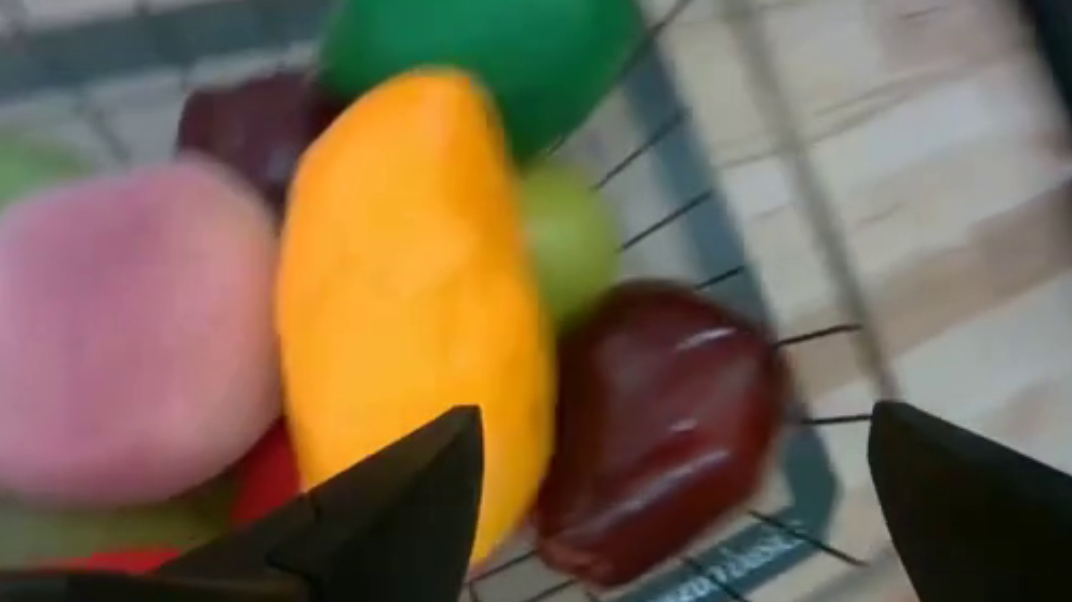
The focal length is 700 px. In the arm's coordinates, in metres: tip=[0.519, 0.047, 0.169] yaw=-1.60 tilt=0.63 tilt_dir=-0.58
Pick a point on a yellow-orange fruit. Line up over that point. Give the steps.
Yellow-orange fruit: at (410, 296)
Going straight down, the gripper lands at: (561, 437)
Error right in the picture ≈ -0.038 m
Error up in the picture ≈ 0.030 m
Picture right, in the arm's axes = (cos(yaw), sin(yaw)) = (cos(-1.60), sin(-1.60)) = (-0.029, -1.000)
Picture up, in the arm's axes = (-sin(yaw), cos(yaw)) = (1.000, -0.029)
Move = error right × picture right + error up × picture up = -0.038 × (-0.029, -1.000) + 0.030 × (1.000, -0.029) = (0.031, 0.037) m
New position = tip + move = (0.519, 0.047) + (0.031, 0.037) = (0.550, 0.084) m
Length of the move = √(0.031² + 0.037²) = 0.048 m
Already lined up (within 0.02 m)? 0.048 ≥ 0.02, so no
